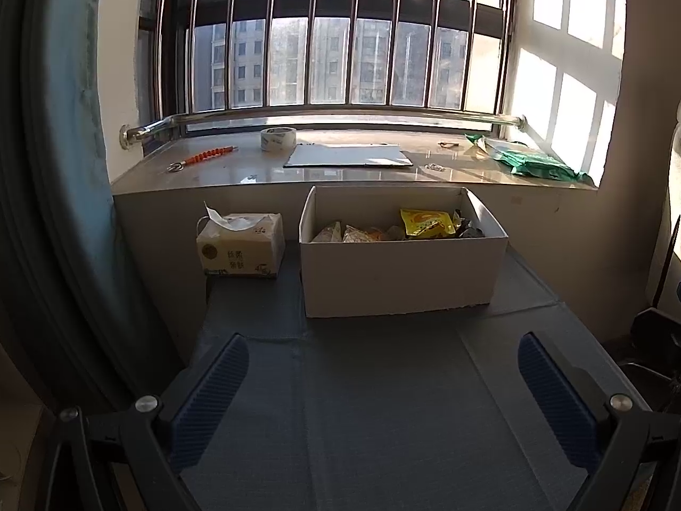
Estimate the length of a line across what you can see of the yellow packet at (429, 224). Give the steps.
True span ≈ 8.6 cm
Endpoints: (404, 223), (454, 226)
Apparent span = √((454 - 404)² + (226 - 223)²) = 50 px
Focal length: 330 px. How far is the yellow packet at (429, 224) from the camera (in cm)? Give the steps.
Depth = focal length × true span / apparent span = 330 × 8.6 / 50 = 56.8 cm
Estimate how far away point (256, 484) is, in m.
0.22
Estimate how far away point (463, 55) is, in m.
0.94
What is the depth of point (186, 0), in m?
0.69
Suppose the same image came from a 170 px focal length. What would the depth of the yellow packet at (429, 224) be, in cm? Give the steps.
Depth = focal length × true span / apparent span = 170 × 8.6 / 50 = 29.2 cm
